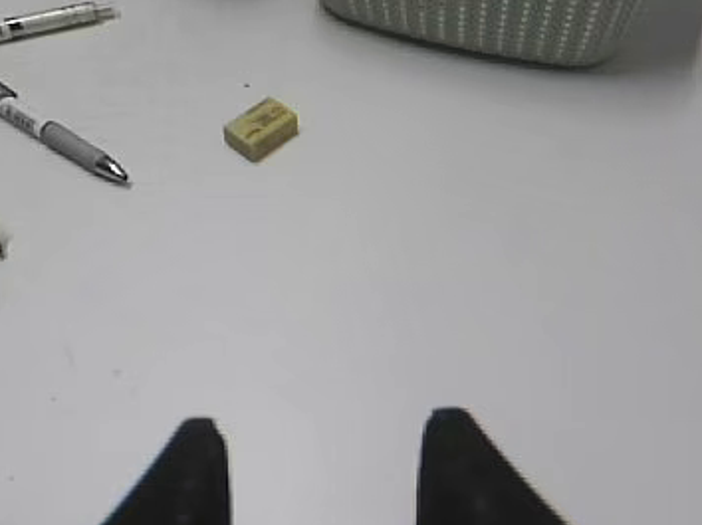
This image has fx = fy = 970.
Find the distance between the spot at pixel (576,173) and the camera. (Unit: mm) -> around 465 millimeters
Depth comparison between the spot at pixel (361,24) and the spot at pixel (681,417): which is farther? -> the spot at pixel (361,24)
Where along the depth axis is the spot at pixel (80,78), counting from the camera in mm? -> around 517 millimeters
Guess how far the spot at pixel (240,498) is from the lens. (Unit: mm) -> around 360 millimeters
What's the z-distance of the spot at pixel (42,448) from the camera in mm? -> around 375 millimeters
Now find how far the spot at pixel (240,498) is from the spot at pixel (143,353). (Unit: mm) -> around 80 millimeters
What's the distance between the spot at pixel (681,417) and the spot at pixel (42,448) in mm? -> around 248 millimeters
